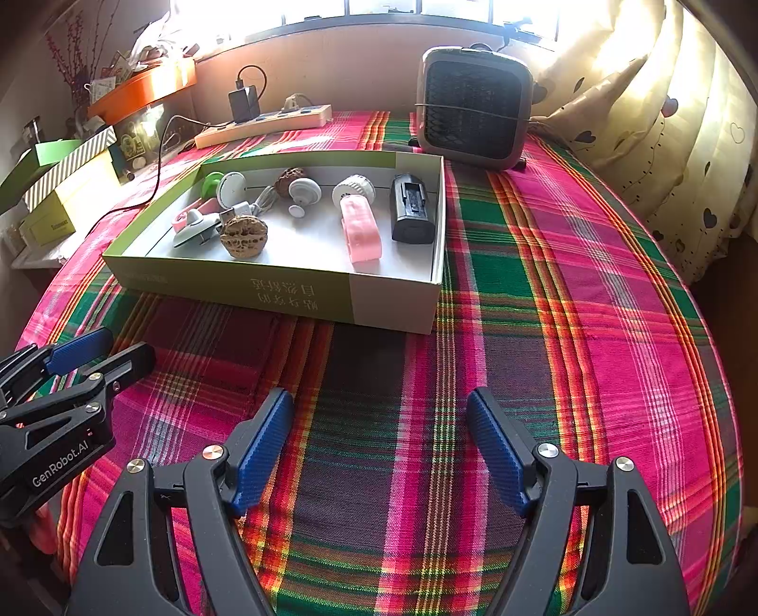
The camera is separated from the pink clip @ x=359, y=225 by 0.160 m.
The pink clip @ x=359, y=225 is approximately 0.019 m in width.
